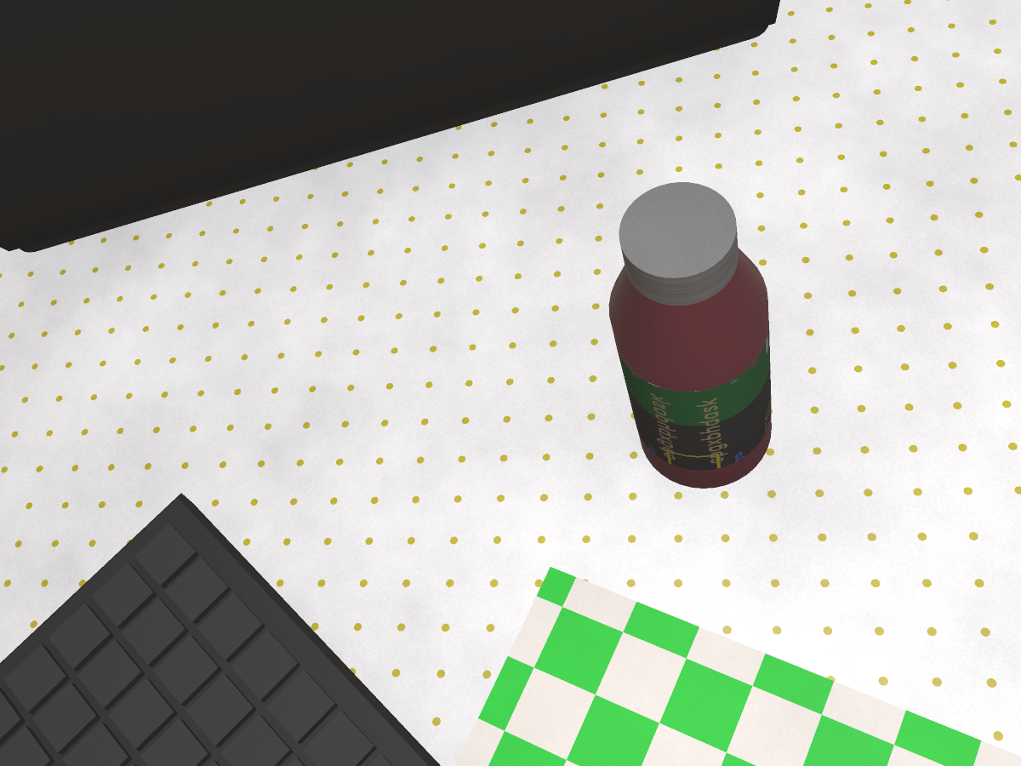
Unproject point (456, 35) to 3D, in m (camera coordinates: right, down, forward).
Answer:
(-0.019, -0.122, 0.412)

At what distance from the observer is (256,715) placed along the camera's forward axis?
0.369m

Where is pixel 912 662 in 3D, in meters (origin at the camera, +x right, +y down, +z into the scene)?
(0.120, 0.084, 0.351)

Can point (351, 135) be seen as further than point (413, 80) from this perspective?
Yes

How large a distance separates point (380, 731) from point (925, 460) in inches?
7.60

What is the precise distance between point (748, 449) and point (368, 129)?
205mm

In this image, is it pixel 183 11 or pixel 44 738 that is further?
pixel 44 738

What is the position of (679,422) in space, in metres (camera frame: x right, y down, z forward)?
(0.050, 0.012, 0.349)

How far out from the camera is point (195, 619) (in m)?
0.387

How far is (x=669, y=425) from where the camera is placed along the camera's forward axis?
0.354 meters

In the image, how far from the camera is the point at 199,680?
37.6cm

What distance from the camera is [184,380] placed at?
0.455 m

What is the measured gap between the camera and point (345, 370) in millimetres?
442

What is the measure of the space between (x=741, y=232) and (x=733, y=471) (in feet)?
0.330

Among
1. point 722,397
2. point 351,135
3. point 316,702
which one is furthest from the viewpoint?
point 351,135

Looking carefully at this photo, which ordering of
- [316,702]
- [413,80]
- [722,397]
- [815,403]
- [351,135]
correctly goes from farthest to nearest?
[351,135] → [413,80] → [815,403] → [316,702] → [722,397]

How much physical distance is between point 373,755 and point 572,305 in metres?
0.175

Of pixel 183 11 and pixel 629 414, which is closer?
pixel 183 11

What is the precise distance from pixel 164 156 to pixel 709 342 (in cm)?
23.9

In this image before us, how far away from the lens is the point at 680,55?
476mm

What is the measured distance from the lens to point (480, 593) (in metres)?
0.389

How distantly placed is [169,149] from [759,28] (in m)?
0.237

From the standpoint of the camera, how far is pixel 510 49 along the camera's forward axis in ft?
1.423
